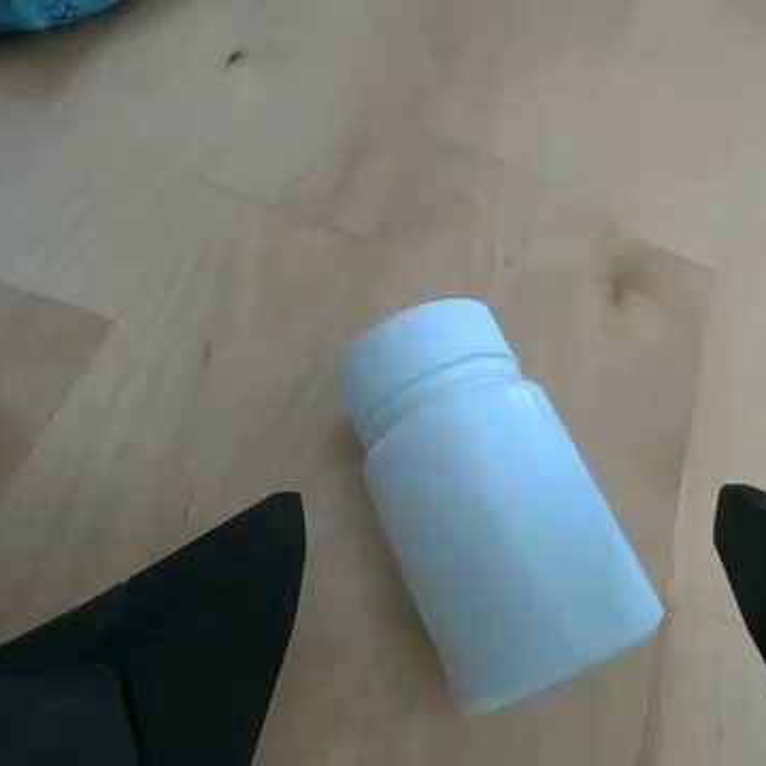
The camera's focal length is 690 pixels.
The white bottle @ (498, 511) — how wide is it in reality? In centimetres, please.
3.7 centimetres

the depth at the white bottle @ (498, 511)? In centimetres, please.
11.3 centimetres

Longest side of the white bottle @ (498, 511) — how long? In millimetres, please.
68 millimetres

